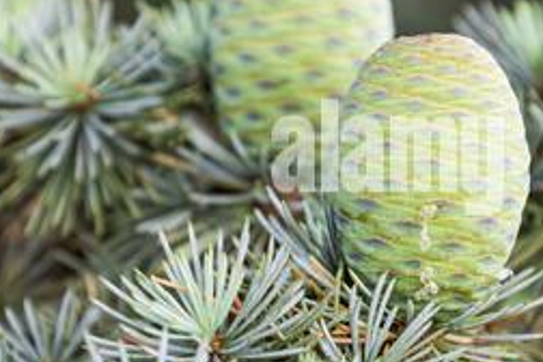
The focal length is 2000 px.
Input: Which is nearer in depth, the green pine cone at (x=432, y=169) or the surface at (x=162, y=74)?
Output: The green pine cone at (x=432, y=169) is nearer the lens.
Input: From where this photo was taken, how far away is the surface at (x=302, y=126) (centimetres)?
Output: Around 60.5 centimetres.
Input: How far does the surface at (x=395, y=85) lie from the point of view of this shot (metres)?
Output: Around 0.533 metres.
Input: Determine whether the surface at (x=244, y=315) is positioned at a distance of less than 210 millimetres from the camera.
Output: no
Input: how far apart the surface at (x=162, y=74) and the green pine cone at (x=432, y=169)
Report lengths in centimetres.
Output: They're about 14.5 centimetres apart.
